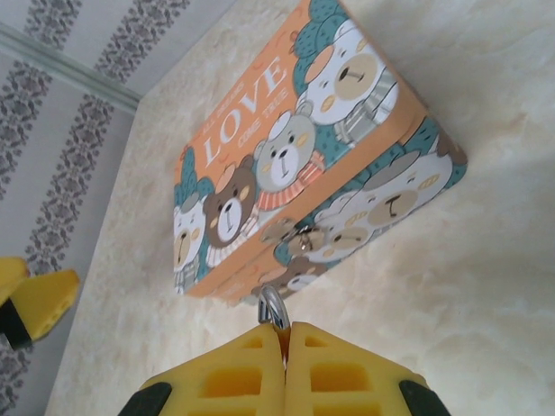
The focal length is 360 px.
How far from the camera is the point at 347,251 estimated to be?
21.6cm

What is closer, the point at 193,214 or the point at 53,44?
the point at 193,214

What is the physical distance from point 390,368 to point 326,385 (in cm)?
1.4

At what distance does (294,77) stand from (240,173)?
0.062m

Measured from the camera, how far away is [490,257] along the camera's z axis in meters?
0.160

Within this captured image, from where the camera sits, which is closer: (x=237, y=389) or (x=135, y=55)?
(x=237, y=389)

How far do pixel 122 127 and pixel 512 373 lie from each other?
0.888 meters

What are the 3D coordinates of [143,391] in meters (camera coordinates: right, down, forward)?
(-0.023, 0.032, 0.061)

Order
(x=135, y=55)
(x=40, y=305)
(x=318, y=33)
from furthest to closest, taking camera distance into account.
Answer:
(x=135, y=55)
(x=40, y=305)
(x=318, y=33)

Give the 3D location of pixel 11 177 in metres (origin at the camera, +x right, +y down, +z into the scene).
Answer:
(-0.521, -0.059, 0.689)

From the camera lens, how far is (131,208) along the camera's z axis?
60.1 centimetres

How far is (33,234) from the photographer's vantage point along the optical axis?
2.288 feet

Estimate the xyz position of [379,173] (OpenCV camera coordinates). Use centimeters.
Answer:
(4.8, -1.6, 16.5)

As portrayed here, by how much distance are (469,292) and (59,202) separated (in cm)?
79.3

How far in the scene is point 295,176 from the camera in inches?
6.56

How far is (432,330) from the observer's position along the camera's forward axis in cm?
16.9

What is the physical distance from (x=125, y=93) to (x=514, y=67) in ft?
2.757

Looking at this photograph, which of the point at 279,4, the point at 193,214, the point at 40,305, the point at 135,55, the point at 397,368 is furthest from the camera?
the point at 135,55

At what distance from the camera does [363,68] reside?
0.511 feet

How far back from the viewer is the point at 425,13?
0.237m

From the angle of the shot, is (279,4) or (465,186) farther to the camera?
(279,4)

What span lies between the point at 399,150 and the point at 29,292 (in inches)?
13.03

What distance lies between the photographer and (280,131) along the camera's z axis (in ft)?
0.621
